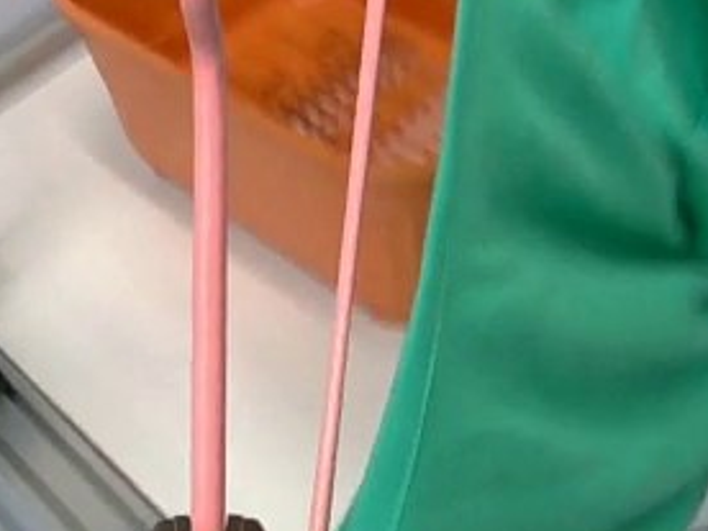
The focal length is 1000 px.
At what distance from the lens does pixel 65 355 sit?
70.4 centimetres

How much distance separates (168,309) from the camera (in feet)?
2.380

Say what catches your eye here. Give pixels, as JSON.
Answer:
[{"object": "pink hanger", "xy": [209, 250]}]

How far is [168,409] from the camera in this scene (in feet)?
2.180

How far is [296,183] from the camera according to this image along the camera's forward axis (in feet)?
2.025

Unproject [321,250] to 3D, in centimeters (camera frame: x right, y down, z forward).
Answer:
(-2.3, -0.9, 67.2)

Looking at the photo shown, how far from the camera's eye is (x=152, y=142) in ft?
2.503

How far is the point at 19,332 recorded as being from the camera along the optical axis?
724 mm

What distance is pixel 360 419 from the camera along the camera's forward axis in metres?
0.647

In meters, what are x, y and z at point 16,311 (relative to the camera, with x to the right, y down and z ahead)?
(-0.256, 0.033, 0.738)

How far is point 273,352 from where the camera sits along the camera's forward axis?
0.690m
